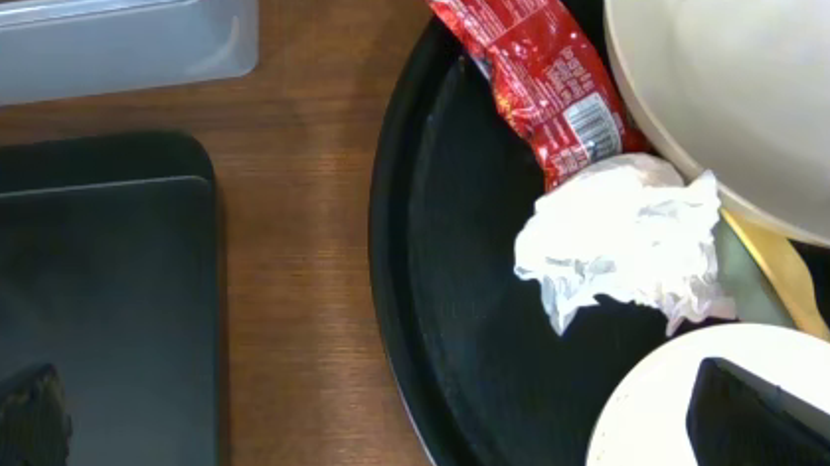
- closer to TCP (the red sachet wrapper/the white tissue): The white tissue
